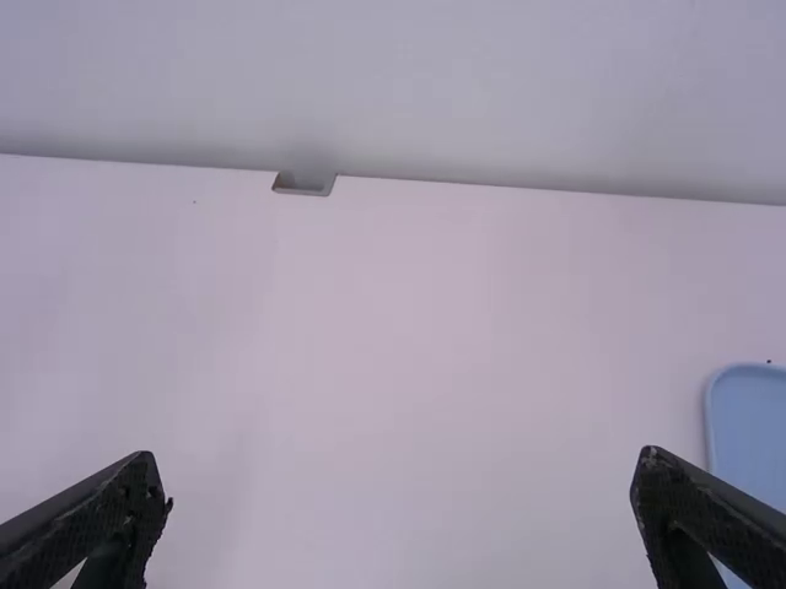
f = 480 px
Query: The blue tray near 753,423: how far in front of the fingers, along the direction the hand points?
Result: Approximately 18.7 centimetres.
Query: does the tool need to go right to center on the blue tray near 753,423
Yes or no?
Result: Yes.
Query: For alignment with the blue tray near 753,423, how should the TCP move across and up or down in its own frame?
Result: Right by 24.4 centimetres, down by 14.6 centimetres.
